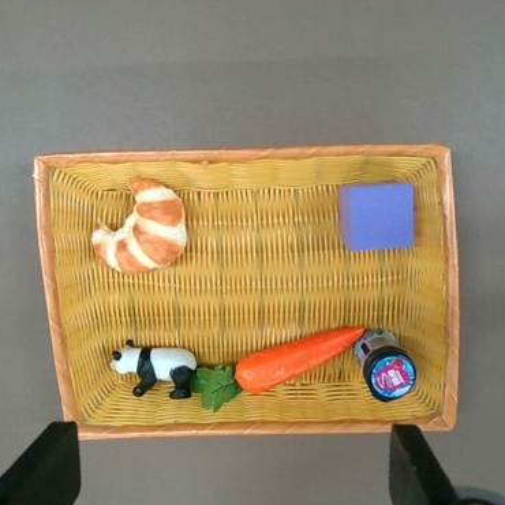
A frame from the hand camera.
**Question:** What's the approach distance from the fingertips to the basket at pixel (265, 276)? (in centimetres)
**Answer:** 40.5 centimeters

**Question:** sideways move needed to align with the basket at pixel (265, 276)? (in centimetres)
**Answer:** 0.7 centimeters to the right

